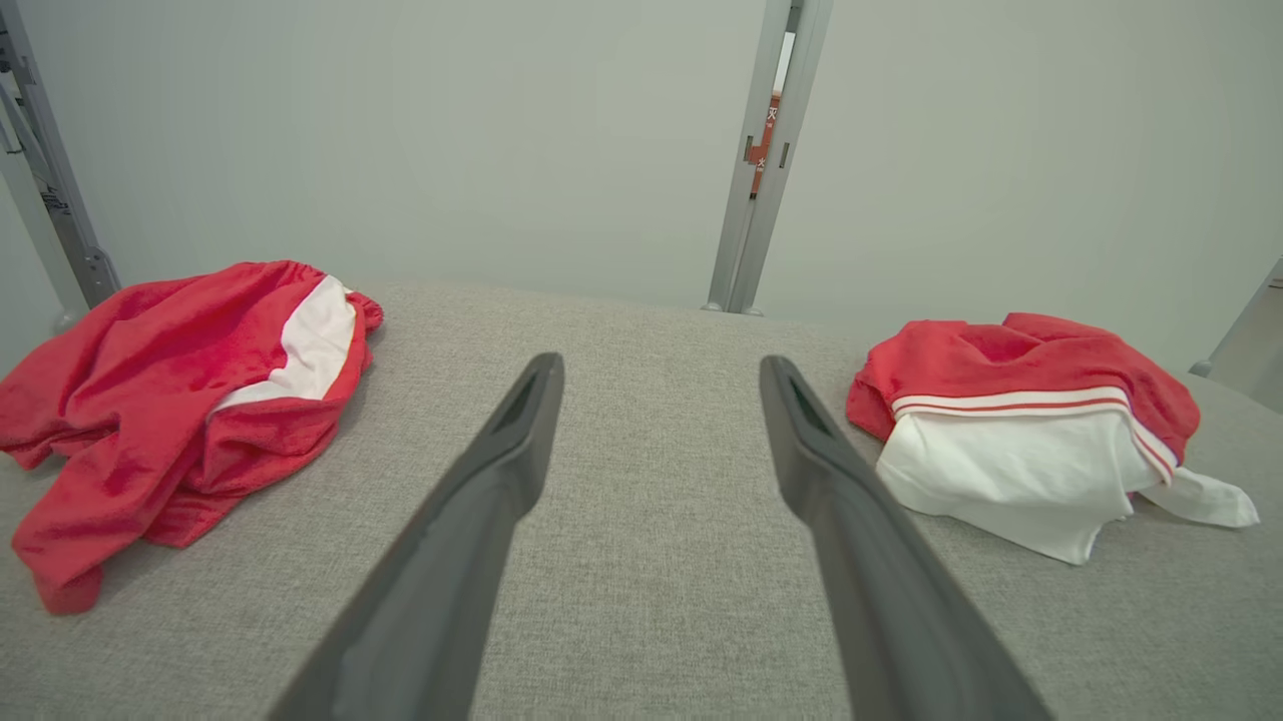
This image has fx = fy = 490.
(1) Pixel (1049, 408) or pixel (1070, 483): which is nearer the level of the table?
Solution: pixel (1070, 483)
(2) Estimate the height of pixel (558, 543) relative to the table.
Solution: approx. 0 centimetres
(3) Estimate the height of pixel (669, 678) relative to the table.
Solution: approx. 0 centimetres
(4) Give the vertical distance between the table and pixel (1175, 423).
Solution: approx. 7 centimetres
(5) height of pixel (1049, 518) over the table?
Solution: approx. 3 centimetres
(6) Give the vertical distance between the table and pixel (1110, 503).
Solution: approx. 5 centimetres
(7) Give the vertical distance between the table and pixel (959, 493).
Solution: approx. 3 centimetres
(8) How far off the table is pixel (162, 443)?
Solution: approx. 5 centimetres
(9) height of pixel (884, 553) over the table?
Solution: approx. 15 centimetres
